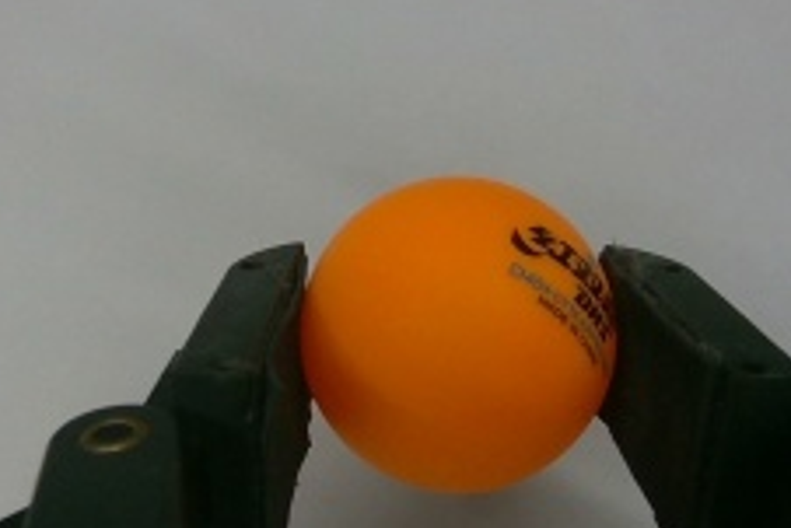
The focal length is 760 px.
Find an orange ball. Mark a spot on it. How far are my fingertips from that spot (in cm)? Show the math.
Where the fingertips would meet: pixel (450, 319), depth ≈ 11.2 cm
Orange ball: pixel (456, 323), depth ≈ 7.8 cm
Ahead = object depth − fingertip depth = 7.8 − 11.2 = -3.4 cm
Right of the fingertips ≈ -0.2 cm
Down from the fingertips ≈ -0.2 cm
Straight-line distance = √(ahead² + right² + down²) = √((-3.4)² + (-0.2)² + (-0.2)²) = 3.4 cm
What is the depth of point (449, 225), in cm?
8.1
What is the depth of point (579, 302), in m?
0.083
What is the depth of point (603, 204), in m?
0.161
